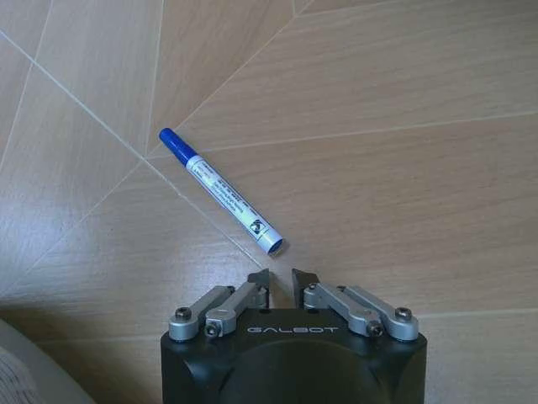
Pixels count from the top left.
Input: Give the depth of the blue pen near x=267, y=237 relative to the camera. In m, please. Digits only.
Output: 0.232
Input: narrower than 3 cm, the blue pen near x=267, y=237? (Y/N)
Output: Y.
